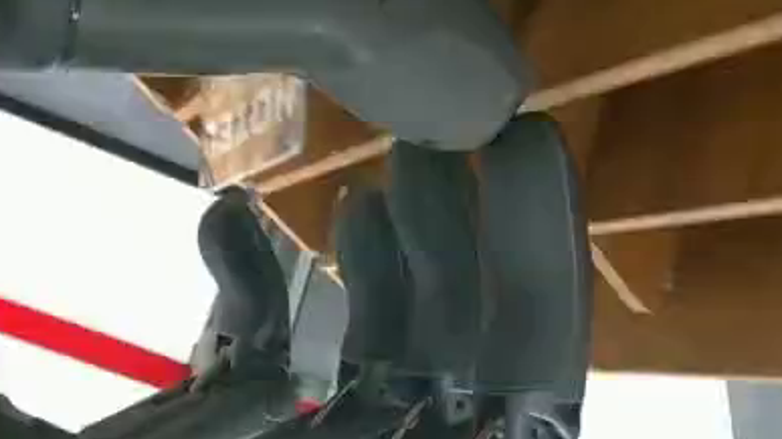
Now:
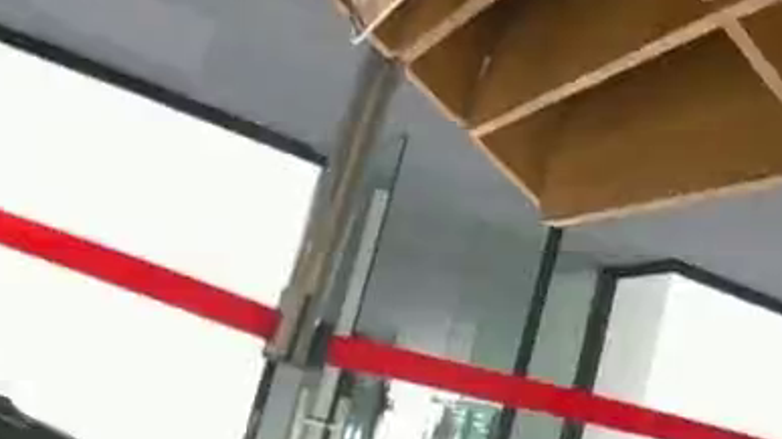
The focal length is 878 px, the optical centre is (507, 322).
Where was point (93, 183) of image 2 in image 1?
[15, 221]
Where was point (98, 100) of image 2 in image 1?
[22, 137]
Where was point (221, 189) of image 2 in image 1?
[148, 229]
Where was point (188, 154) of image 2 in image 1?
[116, 194]
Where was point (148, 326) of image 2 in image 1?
[69, 368]
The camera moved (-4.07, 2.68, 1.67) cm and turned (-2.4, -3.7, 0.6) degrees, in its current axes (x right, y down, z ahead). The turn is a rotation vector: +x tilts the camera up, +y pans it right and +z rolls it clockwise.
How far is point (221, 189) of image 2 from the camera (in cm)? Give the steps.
In image 1: (148, 229)
Lens distortion: small
Corrected for the turn = (148, 229) rotated by (2.4, 3.7, -0.6) degrees = (210, 198)
Shift in x = 210 − 221 = -11 px
Pixels from centre = 210 − 507 = -297 px
Depth = (focal length × move right − pixels from centre × move ahead) / shift = (878 × (-4.07) − (-297) × 1.67) / (-11) = (-3573.46 − (-495.99)) / (-11) = -3077.47 / (-11) = 279.8 cm
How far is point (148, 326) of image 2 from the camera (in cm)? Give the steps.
In image 1: (69, 368)
Lens distortion: small
Corrected for the turn = (69, 368) rotated by (2.4, 3.7, -0.6) degrees = (139, 335)
Shift in x = 139 − 148 = -9 px, too small to triangulate
Estimated depth ≈ 286.7 cm
